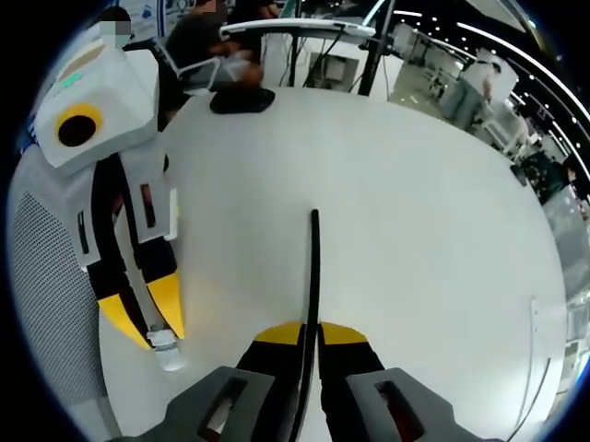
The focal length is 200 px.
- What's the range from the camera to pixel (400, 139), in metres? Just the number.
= 0.246
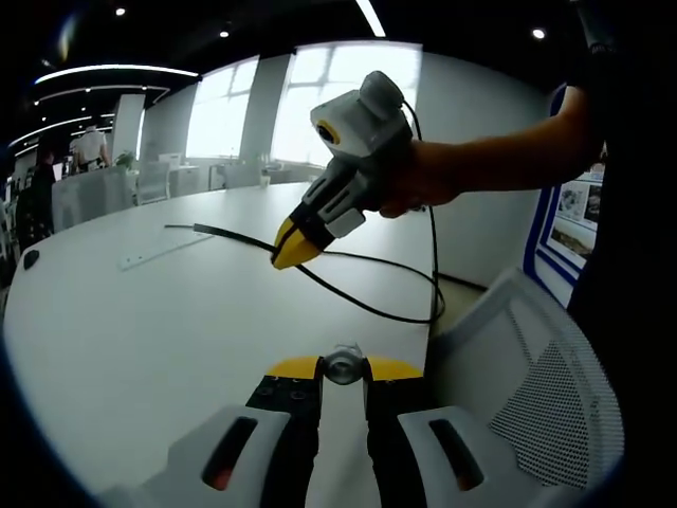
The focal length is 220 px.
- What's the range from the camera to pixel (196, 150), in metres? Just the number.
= 3.521
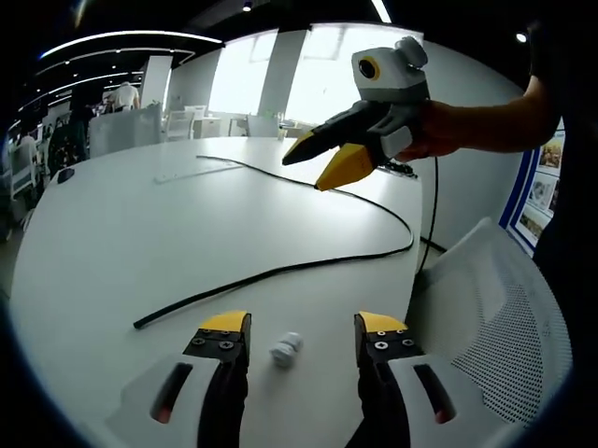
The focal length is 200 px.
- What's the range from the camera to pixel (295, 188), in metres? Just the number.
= 0.545
